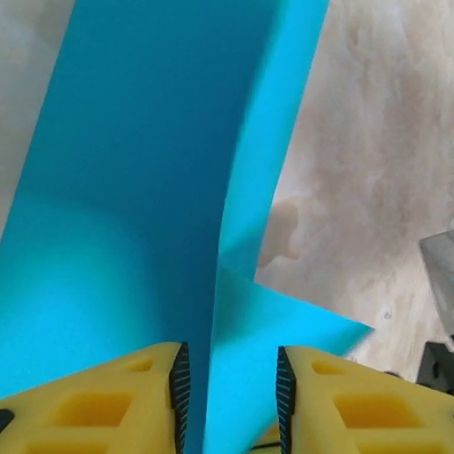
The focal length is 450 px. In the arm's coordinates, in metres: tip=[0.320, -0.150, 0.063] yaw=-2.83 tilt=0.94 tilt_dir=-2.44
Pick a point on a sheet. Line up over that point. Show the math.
Sheet: at (146, 151)
Where the gripper would land: (94, 308)
Gap right in the image ≈ 0.019 m
Gap up in the image ≈ 0.043 m
Image right, in the arm's axes = (cos(yaw), sin(yaw)) = (cos(-2.83), sin(-2.83)) = (-0.952, -0.307)
Image up, in the arm's axes = (-sin(yaw), cos(yaw)) = (0.307, -0.952)
Move = gap right × image right + gap up × image up = 0.019 × (-0.952, -0.307) + 0.043 × (0.307, -0.952) = (-0.005, -0.047) m
Goal = tip + move = (0.320, -0.150) + (-0.005, -0.047) = (0.315, -0.197) m
Distance to move = √((-0.005)² + (-0.047)²) = 0.047 m
Already lined up (within 0.02 m)? 0.047 ≥ 0.02, so no
